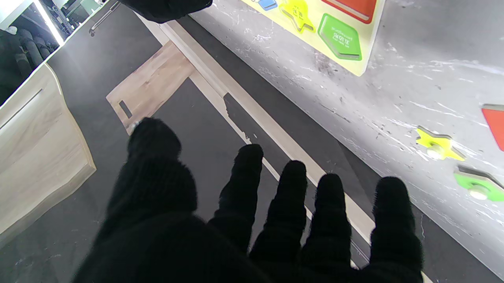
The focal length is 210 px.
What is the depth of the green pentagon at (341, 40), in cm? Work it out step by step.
Real size ≈ 4.4 cm
Opposite edges: (318, 27), (361, 51)
Apparent size = √((361 - 318)² + (51 - 27)²) = 49 px
Distance = focal length × real size / apparent size = 210 × 4.4 / 49 = 18.9 cm
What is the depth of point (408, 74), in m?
0.158
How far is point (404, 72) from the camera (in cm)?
15.9
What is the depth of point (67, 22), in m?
2.542
